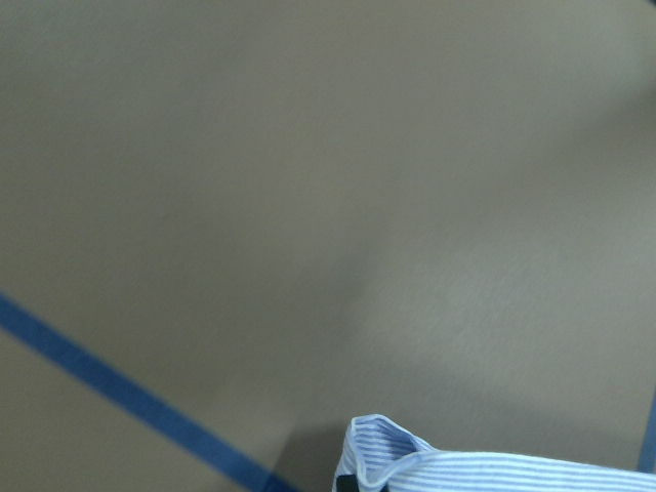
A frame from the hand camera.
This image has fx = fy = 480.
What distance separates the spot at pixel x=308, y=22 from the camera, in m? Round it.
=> 0.26 meters
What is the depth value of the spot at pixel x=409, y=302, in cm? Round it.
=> 23 centimeters
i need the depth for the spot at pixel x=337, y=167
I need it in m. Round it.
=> 0.24 meters
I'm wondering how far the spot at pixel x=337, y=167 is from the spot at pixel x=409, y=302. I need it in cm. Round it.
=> 8 centimeters
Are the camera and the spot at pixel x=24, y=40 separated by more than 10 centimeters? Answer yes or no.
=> yes
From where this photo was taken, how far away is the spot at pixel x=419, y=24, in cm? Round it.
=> 29 centimeters
